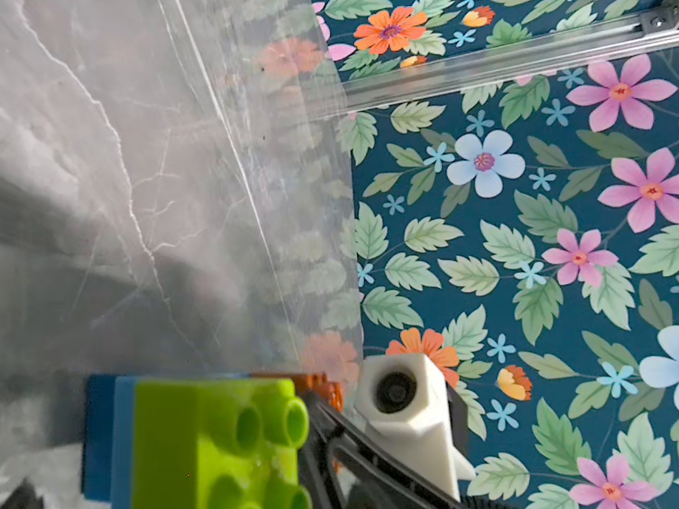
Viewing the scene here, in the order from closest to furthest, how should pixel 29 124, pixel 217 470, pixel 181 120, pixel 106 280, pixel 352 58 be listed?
pixel 217 470 < pixel 29 124 < pixel 106 280 < pixel 181 120 < pixel 352 58

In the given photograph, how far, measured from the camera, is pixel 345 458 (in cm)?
15.4

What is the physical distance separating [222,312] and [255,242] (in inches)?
2.44

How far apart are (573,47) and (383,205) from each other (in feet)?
0.969

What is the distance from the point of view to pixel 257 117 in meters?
0.306

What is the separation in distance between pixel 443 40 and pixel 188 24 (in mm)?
537

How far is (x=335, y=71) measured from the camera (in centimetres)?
63.1

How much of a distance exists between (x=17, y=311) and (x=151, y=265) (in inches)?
2.53

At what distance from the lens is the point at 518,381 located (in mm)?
693

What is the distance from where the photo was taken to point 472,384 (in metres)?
0.700

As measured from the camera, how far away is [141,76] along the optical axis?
0.172 m

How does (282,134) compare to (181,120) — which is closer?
(181,120)

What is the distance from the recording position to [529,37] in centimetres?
72.1

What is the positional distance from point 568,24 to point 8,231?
2.476 ft

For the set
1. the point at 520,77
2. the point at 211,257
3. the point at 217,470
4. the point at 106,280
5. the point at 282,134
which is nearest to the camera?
the point at 217,470

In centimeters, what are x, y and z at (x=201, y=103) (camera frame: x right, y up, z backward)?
(-6.6, 6.7, -22.5)

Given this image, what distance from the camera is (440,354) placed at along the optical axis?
0.713 m

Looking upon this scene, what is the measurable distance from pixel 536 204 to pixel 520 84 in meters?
0.160

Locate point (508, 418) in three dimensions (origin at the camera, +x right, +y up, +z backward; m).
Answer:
(0.190, -0.183, -0.688)

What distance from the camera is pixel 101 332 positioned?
139mm

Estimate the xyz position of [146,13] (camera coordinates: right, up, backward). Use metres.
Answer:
(-0.075, 0.089, -0.179)

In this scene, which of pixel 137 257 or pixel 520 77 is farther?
pixel 520 77

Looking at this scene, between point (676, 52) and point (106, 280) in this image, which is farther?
point (676, 52)
